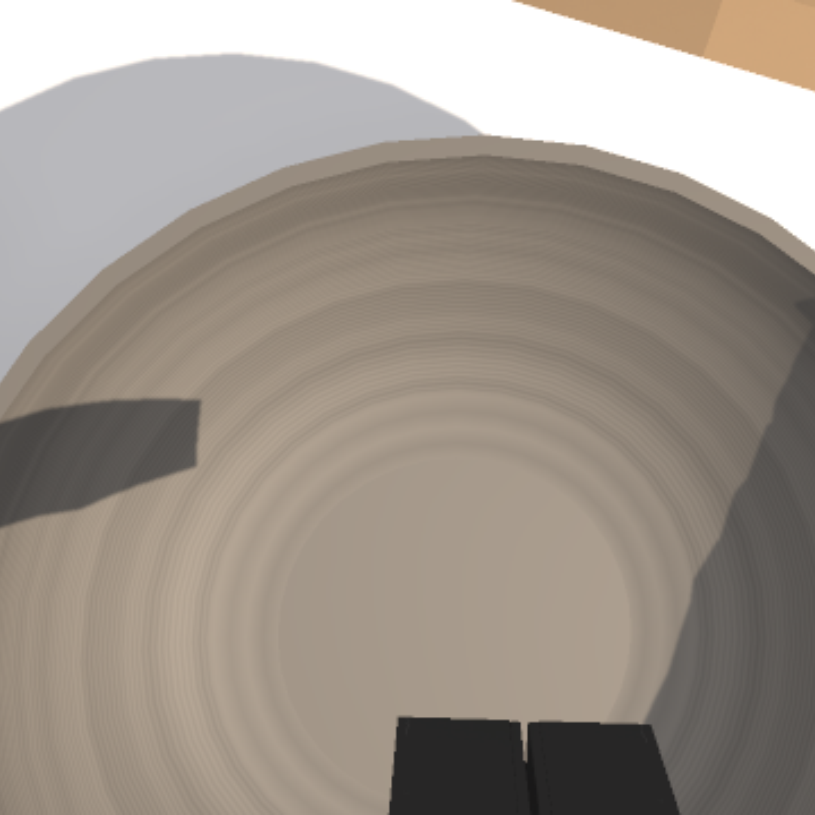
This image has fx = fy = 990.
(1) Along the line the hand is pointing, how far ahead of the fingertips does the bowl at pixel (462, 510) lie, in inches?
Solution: The bowl is 3.2 inches ahead.
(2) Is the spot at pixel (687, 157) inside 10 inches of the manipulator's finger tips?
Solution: yes
